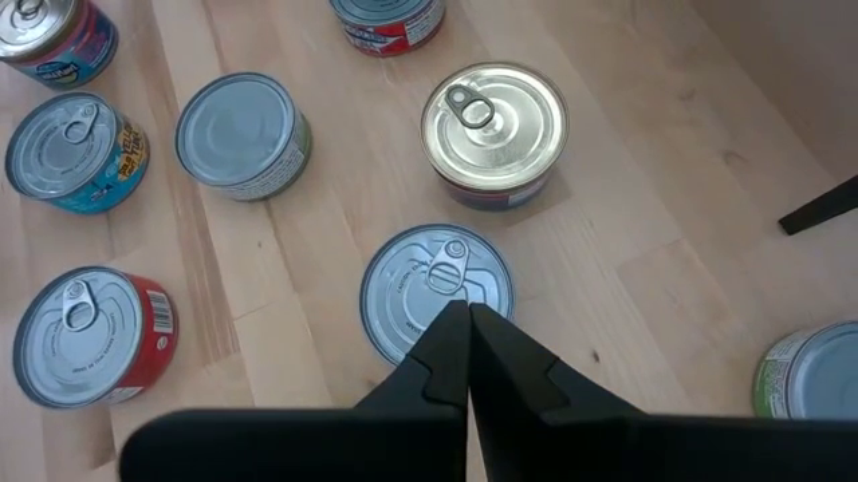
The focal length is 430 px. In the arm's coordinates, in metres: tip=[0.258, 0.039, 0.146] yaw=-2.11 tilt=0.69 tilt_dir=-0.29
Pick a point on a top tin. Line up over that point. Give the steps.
Top tin: pixel (496, 127)
Going straight down, the gripper lands at: (502, 353)
Error right in the picture ≈ 0.004 m
Error up in the picture ≈ 0.126 m
Picture right, in the arm's axes = (cos(yaw), sin(yaw)) = (cos(-2.11), sin(-2.11)) = (-0.513, -0.858)
Picture up, in the arm's axes = (-sin(yaw), cos(yaw)) = (0.858, -0.513)
Move = error right × picture right + error up × picture up = 0.004 × (-0.513, -0.858) + 0.126 × (0.858, -0.513) = (0.106, -0.068) m
New position = tip + move = (0.258, 0.039) + (0.106, -0.068) = (0.364, -0.029) m
Distance to move = √(0.106² + (-0.068)²) = 0.126 m
Lined up already (within 0.02 m)? 0.126 ≥ 0.02, so no
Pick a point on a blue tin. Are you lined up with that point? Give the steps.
Blue tin: pixel (78, 147)
Going straight down, the gripper lands at: (502, 353)
Error right in the picture ≈ -0.290 m
Error up in the picture ≈ 0.141 m
Picture right, in the arm's axes = (cos(yaw), sin(yaw)) = (cos(-2.11), sin(-2.11)) = (-0.513, -0.858)
Picture up, in the arm's axes = (-sin(yaw), cos(yaw)) = (0.858, -0.513)
Move = error right × picture right + error up × picture up = -0.290 × (-0.513, -0.858) + 0.141 × (0.858, -0.513) = (0.270, 0.176) m
New position = tip + move = (0.258, 0.039) + (0.270, 0.176) = (0.528, 0.215) m
Distance to move = √(0.270² + 0.176²) = 0.322 m
Lined up (within 0.02 m)? 0.322 ≥ 0.02, so no
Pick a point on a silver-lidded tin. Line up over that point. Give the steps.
Silver-lidded tin: pixel (436, 267)
Going straight down, the gripper lands at: (502, 353)
Error right in the picture ≈ -0.034 m
Error up in the picture ≈ 0.046 m
Picture right, in the arm's axes = (cos(yaw), sin(yaw)) = (cos(-2.11), sin(-2.11)) = (-0.513, -0.858)
Picture up, in the arm's axes = (-sin(yaw), cos(yaw)) = (0.858, -0.513)
Move = error right × picture right + error up × picture up = -0.034 × (-0.513, -0.858) + 0.046 × (0.858, -0.513) = (0.057, 0.006) m
New position = tip + move = (0.258, 0.039) + (0.057, 0.006) = (0.315, 0.045) m
Distance to move = √(0.057² + 0.006²) = 0.057 m
Lined up already (within 0.02 m)? 0.057 ≥ 0.02, so no
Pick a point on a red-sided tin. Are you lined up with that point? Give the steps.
Red-sided tin: pixel (389, 26)
Going straight down, the gripper lands at: (502, 353)
Error right in the picture ≈ -0.066 m
Error up in the picture ≈ 0.220 m
Picture right, in the arm's axes = (cos(yaw), sin(yaw)) = (cos(-2.11), sin(-2.11)) = (-0.513, -0.858)
Picture up, in the arm's axes = (-sin(yaw), cos(yaw)) = (0.858, -0.513)
Move = error right × picture right + error up × picture up = -0.066 × (-0.513, -0.858) + 0.220 × (0.858, -0.513) = (0.223, -0.056) m
New position = tip + move = (0.258, 0.039) + (0.223, -0.056) = (0.481, -0.017) m
Distance to move = √(0.223² + (-0.056)²) = 0.230 m
Lined up (within 0.02 m)? 0.230 ≥ 0.02, so no
